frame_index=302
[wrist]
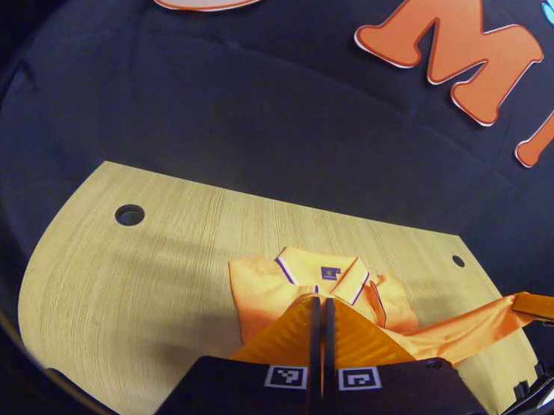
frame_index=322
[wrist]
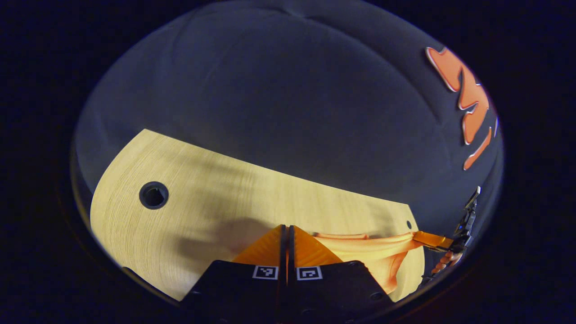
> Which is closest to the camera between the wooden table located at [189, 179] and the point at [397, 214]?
That's the wooden table located at [189, 179].
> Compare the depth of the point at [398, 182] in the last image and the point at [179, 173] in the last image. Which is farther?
I'd go with the point at [398, 182] in the last image.
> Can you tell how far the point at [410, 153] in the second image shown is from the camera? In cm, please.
The depth is 25.2 cm.
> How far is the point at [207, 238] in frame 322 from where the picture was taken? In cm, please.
17.2 cm, roughly.
